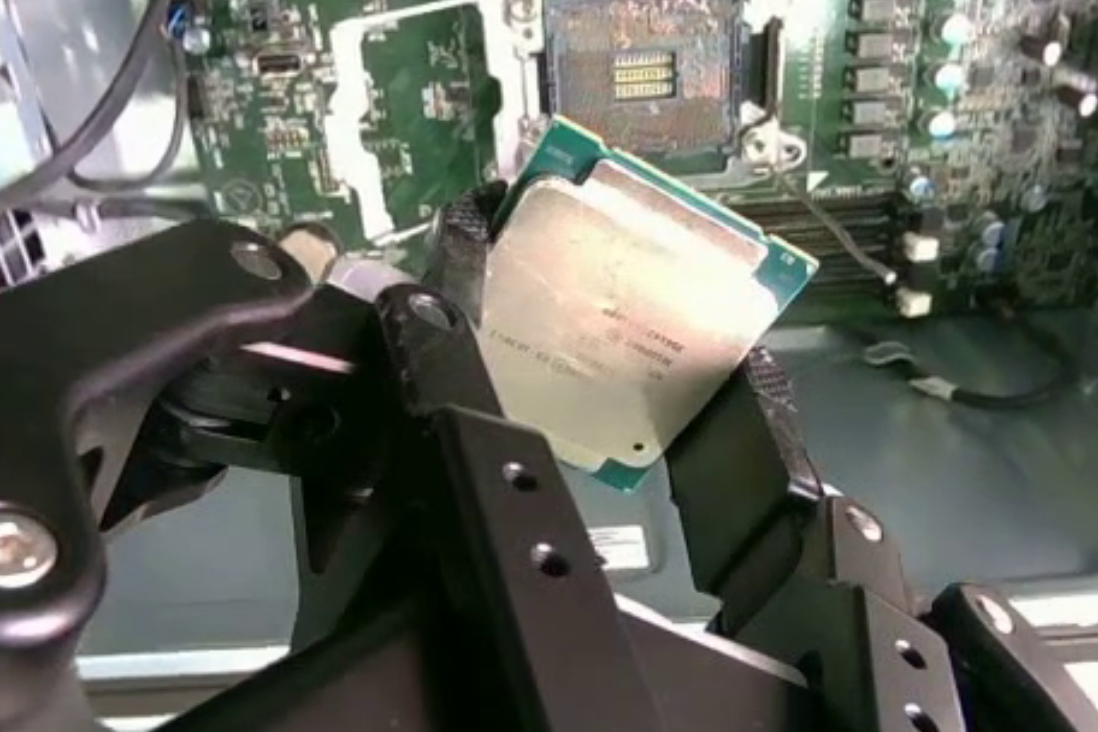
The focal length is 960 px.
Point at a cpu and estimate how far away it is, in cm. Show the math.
Pixel: (632, 297)
Opposite edges: (499, 198), (719, 385)
Size in pixels = sqrt((719 - 499)**2 + (385 - 198)**2) = 289 px
Actual size ~ 4.6 cm
Distance from the camera = focal length * actual size / size in pixels = 960 * 4.6 / 289 = 15.3 cm
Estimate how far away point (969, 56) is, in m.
0.29
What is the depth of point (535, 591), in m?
0.08
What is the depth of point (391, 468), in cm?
9.9
